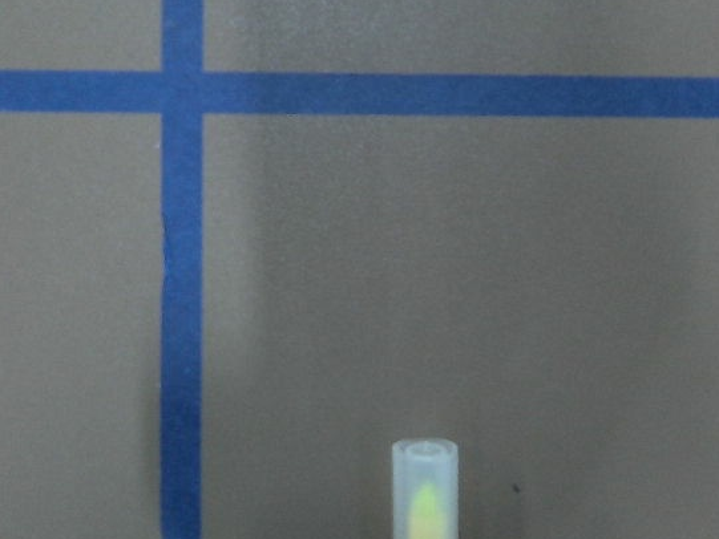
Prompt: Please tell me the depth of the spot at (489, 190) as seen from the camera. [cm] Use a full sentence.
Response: The distance from the camera to the spot at (489, 190) is 15.3 cm.

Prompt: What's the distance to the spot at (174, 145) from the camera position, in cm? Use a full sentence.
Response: Looking through the camera, the spot at (174, 145) is about 15.2 cm away.

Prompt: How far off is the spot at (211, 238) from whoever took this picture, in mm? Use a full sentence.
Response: The depth of the spot at (211, 238) is 152 mm.

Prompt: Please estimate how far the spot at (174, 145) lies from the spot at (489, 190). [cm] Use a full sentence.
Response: The estimated distance from the spot at (489, 190) to the spot at (174, 145) is 7.9 cm.

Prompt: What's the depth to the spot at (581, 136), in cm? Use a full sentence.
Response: From where the picture was taken, the spot at (581, 136) is about 15.2 cm away.

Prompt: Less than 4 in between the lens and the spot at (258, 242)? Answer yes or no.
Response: no

